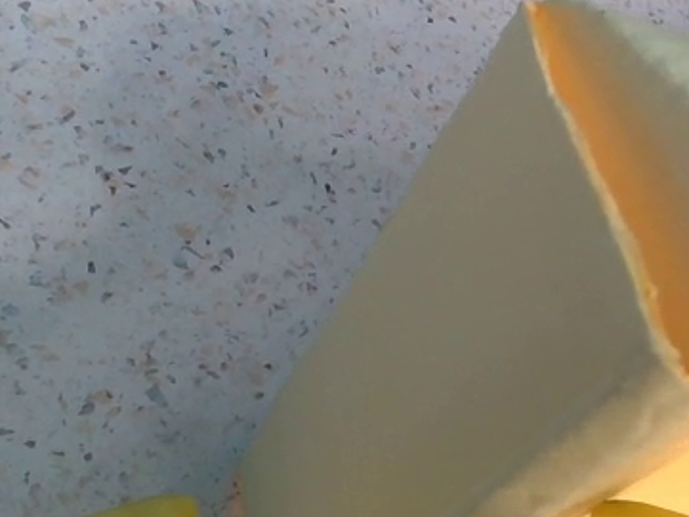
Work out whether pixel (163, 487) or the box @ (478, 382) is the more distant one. pixel (163, 487)
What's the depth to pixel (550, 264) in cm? approx. 6.9 centimeters
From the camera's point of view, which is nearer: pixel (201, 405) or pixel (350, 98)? pixel (201, 405)
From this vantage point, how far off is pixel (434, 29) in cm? approx. 21.2 centimeters
